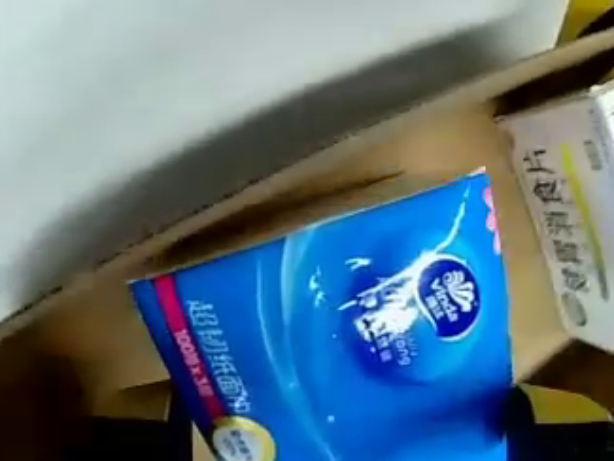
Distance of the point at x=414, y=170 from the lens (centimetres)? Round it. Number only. 15
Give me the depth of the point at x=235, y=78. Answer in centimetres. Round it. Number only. 14
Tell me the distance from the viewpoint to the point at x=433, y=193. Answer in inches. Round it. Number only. 4
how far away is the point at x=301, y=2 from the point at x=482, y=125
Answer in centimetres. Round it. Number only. 9
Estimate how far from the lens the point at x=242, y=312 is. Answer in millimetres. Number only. 86
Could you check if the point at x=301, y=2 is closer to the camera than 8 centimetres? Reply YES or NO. NO
